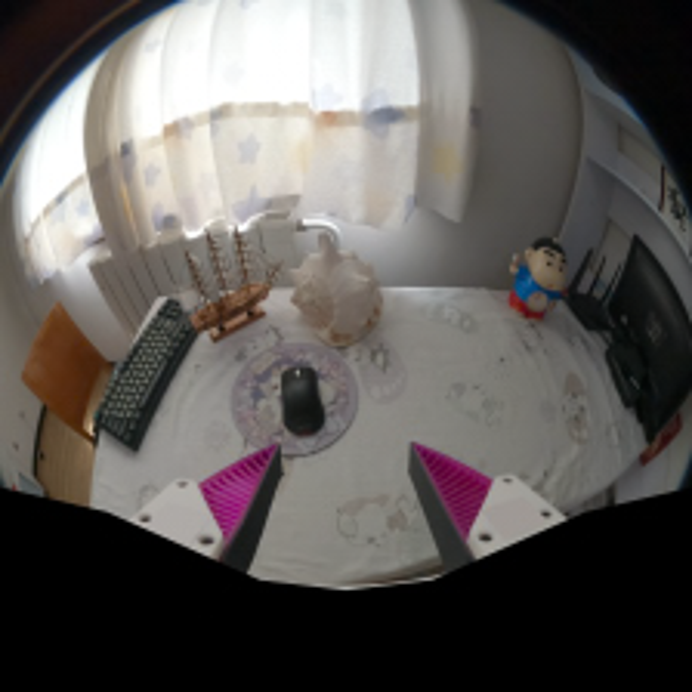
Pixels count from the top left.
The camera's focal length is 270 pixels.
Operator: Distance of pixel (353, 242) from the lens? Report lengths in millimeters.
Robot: Roughly 827 millimetres from the viewpoint.
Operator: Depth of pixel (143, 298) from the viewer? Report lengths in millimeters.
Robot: About 778 millimetres from the camera.
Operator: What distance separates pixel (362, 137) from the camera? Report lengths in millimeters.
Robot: Around 479 millimetres.
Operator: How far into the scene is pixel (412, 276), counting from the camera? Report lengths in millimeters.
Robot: That's 934 millimetres.
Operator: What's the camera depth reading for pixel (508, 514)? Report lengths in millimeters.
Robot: It's roughly 69 millimetres from the lens.
